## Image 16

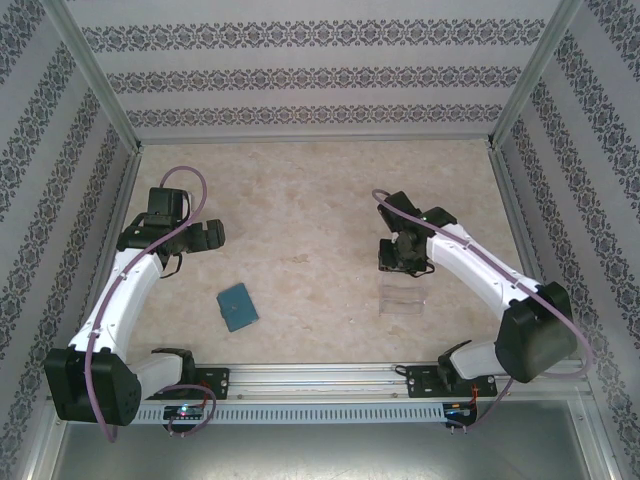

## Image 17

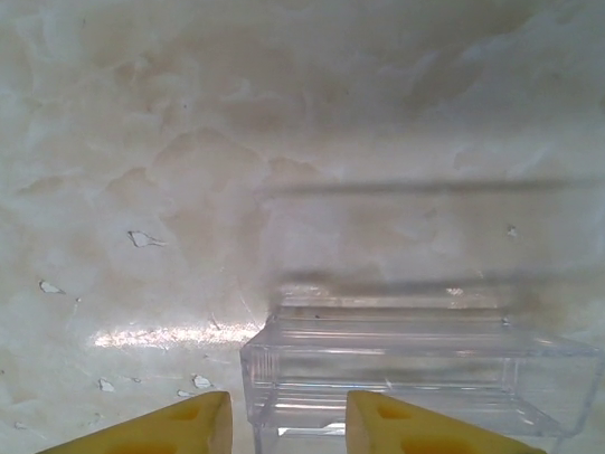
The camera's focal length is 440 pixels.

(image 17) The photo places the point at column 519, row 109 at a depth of 6.6 in.
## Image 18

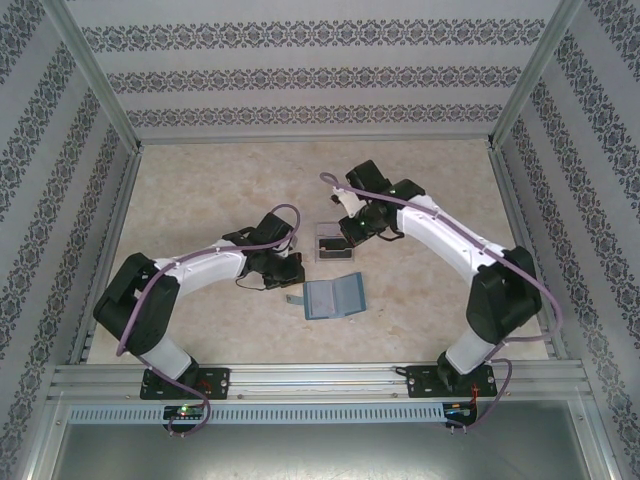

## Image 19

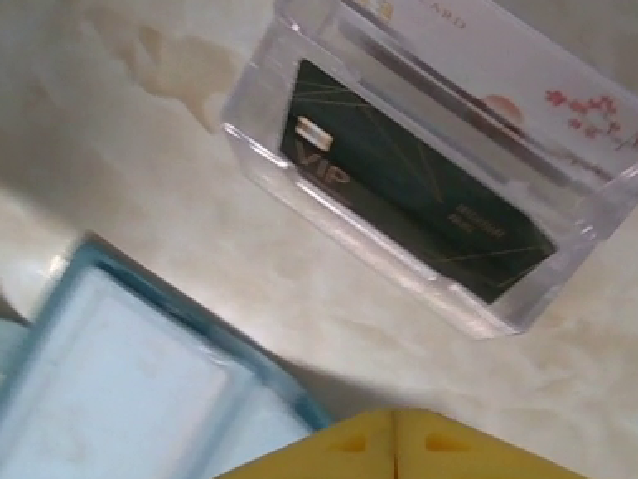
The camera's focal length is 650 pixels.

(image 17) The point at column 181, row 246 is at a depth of 7.4 in.
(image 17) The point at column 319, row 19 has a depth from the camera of 6.5 in.
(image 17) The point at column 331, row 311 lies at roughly 7.5 in from the camera.
